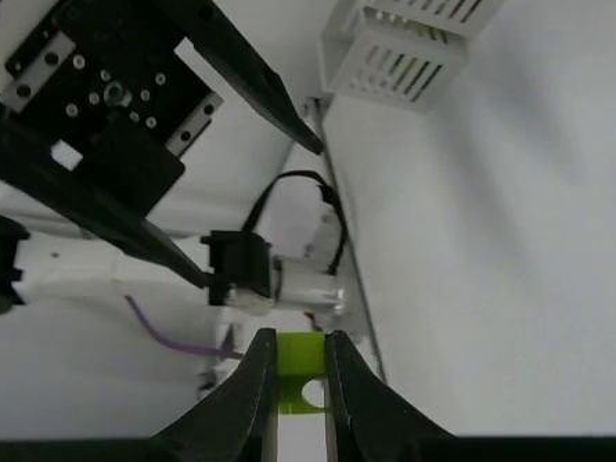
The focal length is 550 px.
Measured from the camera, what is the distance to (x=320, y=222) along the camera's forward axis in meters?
0.72

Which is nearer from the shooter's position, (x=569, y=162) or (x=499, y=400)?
(x=569, y=162)

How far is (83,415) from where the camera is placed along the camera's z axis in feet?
5.22

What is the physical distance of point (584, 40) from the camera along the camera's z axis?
1.200 ft

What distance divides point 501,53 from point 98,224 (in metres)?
0.35

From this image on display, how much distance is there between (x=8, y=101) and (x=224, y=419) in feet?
0.74

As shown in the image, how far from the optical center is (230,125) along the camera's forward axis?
0.91 meters

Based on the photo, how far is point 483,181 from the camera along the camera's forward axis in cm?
44.3

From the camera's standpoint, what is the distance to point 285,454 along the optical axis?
0.75 metres

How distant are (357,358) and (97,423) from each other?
175.3cm

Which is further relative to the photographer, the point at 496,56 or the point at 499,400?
the point at 496,56

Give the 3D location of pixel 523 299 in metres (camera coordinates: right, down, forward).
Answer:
(0.153, 0.049, 0.381)

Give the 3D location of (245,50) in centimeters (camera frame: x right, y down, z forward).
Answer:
(-2.9, -8.5, 26.0)

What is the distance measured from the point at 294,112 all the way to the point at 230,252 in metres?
0.35

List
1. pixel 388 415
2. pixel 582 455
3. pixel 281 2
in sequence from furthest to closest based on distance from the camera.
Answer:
pixel 281 2 → pixel 388 415 → pixel 582 455

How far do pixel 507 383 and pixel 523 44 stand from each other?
257 mm

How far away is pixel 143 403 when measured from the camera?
158.3cm

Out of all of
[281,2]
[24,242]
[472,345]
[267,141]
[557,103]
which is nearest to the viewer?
[557,103]

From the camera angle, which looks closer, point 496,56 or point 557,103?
point 557,103

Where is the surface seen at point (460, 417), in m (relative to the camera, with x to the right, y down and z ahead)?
(0.121, 0.149, 0.425)

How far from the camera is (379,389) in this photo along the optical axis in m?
0.10

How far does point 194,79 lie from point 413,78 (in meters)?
0.26

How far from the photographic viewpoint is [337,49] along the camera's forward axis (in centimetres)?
54.4
